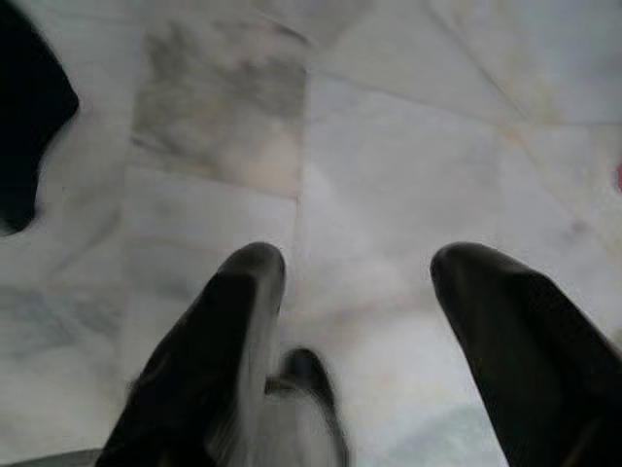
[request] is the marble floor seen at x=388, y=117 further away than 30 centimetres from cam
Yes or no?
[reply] Yes.
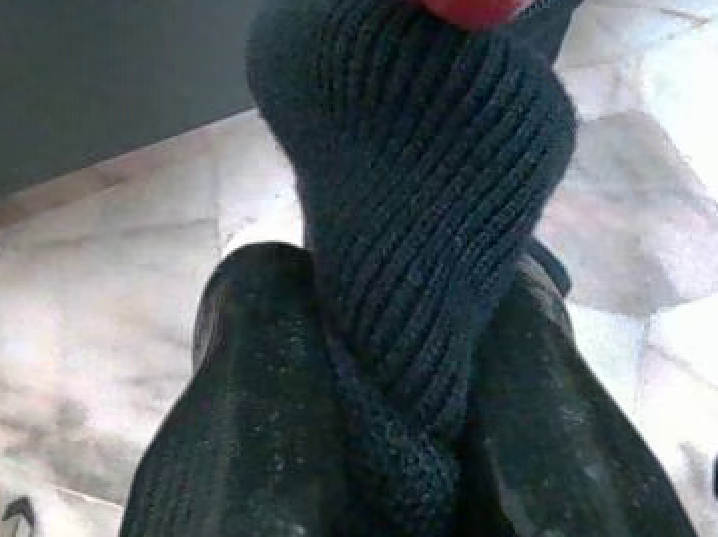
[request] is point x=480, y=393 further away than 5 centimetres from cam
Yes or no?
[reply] Yes.
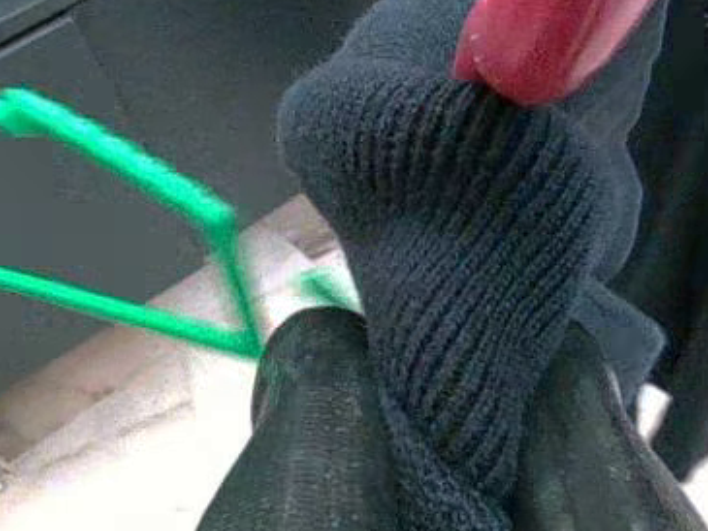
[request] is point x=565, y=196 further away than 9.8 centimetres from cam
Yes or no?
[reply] No.
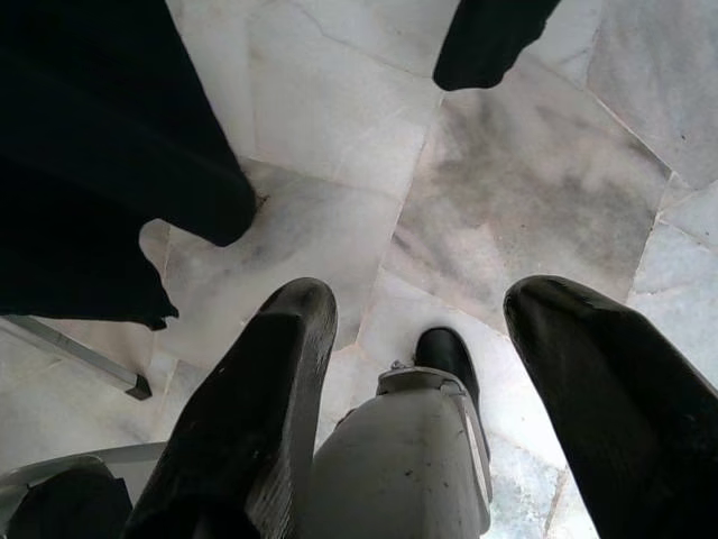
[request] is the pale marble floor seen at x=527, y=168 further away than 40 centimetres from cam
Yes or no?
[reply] Yes.
